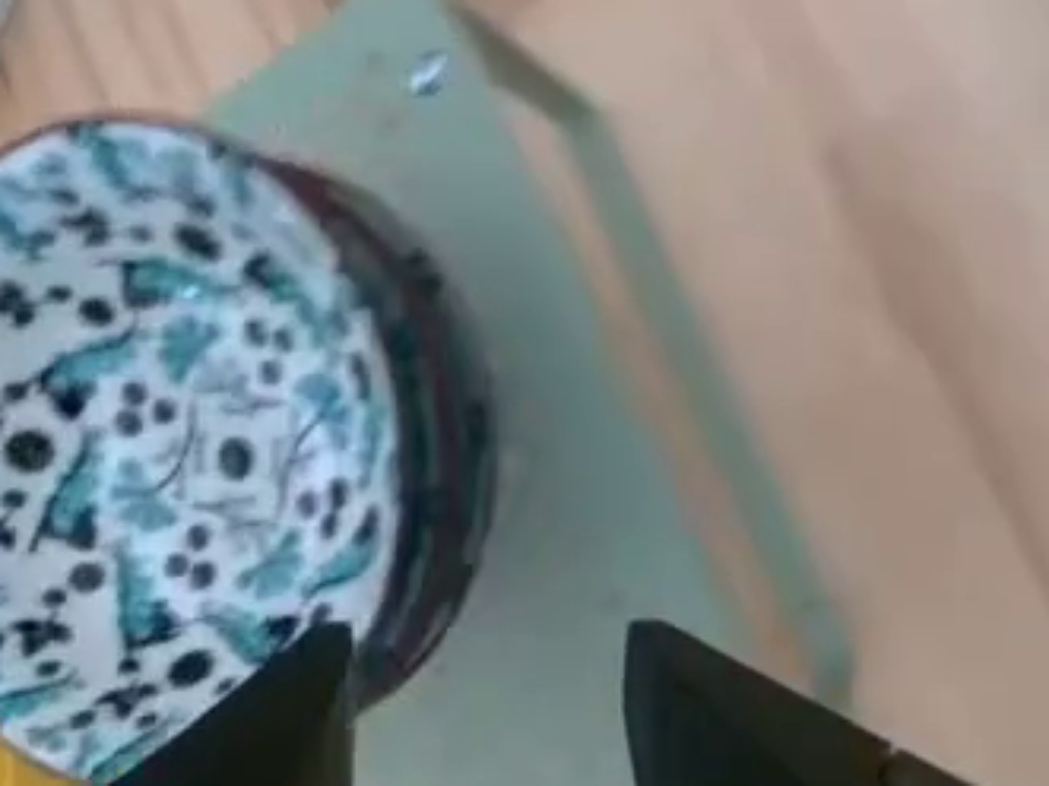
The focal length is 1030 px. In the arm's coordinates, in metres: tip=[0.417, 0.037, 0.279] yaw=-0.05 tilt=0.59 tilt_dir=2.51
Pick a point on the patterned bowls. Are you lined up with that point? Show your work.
Patterned bowls: pixel (147, 438)
Where the gripper would land: (833, 524)
Gap right in the image ≈ -0.119 m
Gap up in the image ≈ 0.028 m
Image right, in the arm's axes = (cos(yaw), sin(yaw)) = (cos(-0.05), sin(-0.05)) = (0.999, -0.050)
Image up, in the arm's axes = (-sin(yaw), cos(yaw)) = (0.050, 0.999)
Move = gap right · image right + gap up · image up = -0.119 · (0.999, -0.050) + 0.028 · (0.050, 0.999) = (-0.117, 0.034) m
New position = tip + move = (0.417, 0.037) + (-0.117, 0.034) = (0.300, 0.071) m
Length of the move = √((-0.117)² + 0.034²) = 0.122 m
Lined up (within 0.02 m)? 0.122 ≥ 0.02, so no
